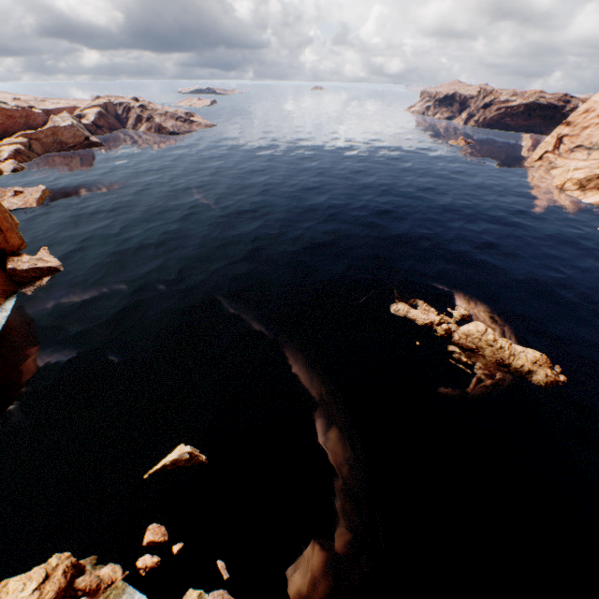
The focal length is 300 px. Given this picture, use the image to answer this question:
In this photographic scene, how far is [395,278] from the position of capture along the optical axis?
4256 cm

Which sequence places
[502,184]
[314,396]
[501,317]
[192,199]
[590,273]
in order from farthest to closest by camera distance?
[502,184] → [192,199] → [590,273] → [501,317] → [314,396]

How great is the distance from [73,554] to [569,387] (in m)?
41.6

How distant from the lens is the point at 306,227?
5500 centimetres

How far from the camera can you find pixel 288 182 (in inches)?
2970

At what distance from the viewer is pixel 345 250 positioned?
48.7 m

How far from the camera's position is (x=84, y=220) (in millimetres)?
56281

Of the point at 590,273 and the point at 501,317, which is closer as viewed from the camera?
the point at 501,317

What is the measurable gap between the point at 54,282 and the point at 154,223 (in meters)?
20.1

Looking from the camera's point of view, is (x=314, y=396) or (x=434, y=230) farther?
(x=434, y=230)

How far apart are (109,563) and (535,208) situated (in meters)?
84.9

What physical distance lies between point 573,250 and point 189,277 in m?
61.6

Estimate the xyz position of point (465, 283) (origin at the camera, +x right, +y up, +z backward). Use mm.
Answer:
(23262, 2293, -41938)

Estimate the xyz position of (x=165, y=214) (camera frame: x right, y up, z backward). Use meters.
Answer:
(-26.37, 16.63, -58.81)

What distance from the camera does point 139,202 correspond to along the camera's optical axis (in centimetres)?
6353

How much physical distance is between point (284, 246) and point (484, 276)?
30.4 m

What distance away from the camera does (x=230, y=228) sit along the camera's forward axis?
54.3m

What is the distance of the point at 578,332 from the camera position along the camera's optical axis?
34.4 m

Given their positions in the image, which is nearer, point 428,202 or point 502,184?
point 428,202

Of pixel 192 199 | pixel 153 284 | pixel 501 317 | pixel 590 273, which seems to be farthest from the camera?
pixel 192 199

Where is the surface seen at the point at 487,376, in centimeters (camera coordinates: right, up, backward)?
(1845, -759, -2945)

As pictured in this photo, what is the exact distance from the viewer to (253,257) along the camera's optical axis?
46.5 m

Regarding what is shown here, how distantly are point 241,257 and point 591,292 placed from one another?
49.3m
